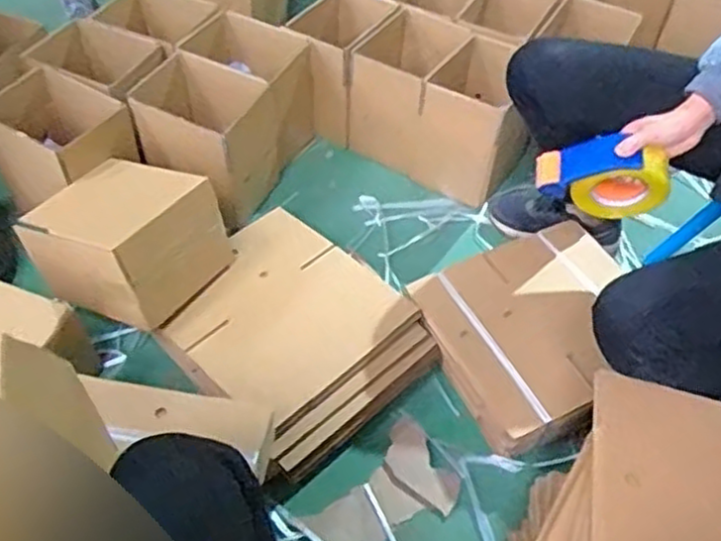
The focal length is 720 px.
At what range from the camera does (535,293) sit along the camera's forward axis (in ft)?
3.772

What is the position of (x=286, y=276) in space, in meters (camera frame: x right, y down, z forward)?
(-0.123, 0.011, 1.195)

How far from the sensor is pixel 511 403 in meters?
1.071

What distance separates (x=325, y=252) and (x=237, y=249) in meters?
0.152

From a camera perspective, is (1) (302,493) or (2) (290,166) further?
(2) (290,166)

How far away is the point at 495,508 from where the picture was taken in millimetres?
1016

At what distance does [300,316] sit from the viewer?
3.737 ft

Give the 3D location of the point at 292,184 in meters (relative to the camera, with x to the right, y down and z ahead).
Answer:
(-0.135, -0.171, 1.430)

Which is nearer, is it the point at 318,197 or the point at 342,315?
the point at 342,315

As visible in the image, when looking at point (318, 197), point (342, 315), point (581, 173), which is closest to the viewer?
point (581, 173)

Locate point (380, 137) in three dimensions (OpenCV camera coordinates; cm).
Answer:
(4.1, -27.0, 145.3)

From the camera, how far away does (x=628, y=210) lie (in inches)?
41.49

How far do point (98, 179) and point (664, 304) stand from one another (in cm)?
87.3

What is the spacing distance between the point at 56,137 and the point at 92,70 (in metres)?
0.162

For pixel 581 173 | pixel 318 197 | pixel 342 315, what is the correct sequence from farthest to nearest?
pixel 318 197 > pixel 342 315 > pixel 581 173

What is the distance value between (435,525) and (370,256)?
515mm

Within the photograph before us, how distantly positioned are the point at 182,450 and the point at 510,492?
54.9 centimetres

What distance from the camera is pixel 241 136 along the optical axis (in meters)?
1.245

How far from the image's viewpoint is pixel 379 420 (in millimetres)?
1083

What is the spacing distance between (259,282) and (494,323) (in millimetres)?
386

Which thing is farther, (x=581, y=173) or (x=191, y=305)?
(x=191, y=305)

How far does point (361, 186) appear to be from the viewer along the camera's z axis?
1.438 meters

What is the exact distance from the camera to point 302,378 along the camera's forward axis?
1.053 metres
